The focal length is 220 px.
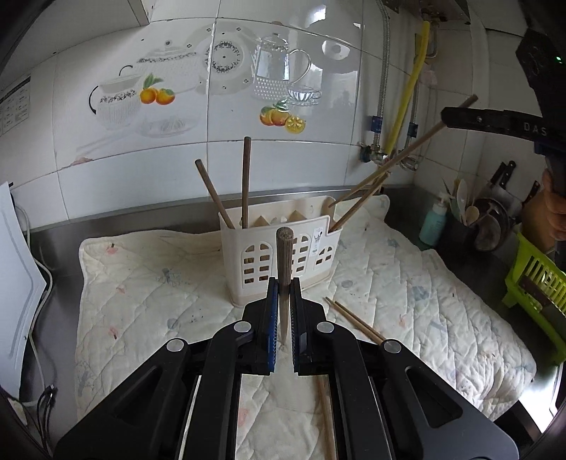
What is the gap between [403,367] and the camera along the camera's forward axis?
1.88 inches

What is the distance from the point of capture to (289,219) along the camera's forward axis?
0.360 meters

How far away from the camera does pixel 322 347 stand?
0.223 ft

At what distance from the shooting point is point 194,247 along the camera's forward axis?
0.404 metres

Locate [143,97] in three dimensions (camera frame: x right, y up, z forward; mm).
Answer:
(-245, 227, 265)

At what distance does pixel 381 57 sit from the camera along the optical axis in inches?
15.37

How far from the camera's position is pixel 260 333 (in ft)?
0.243

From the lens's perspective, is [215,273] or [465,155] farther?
[465,155]

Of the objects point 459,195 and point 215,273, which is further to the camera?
point 459,195

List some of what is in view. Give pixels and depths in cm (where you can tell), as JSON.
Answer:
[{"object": "green rack", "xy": [538, 280]}, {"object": "dark chopstick", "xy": [284, 254]}, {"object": "tiled wall", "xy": [283, 159], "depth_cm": 44.3}, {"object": "quilt", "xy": [142, 283], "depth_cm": 32.9}]

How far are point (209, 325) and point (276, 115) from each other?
1.280ft

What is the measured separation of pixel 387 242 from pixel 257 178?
14.42 inches

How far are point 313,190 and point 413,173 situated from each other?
416 mm

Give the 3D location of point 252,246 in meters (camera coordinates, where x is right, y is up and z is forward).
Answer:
(-0.043, -0.022, 0.277)

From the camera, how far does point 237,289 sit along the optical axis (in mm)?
311

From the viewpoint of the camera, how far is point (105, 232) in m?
0.323

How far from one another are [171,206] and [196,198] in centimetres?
5.3

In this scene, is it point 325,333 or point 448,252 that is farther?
point 448,252
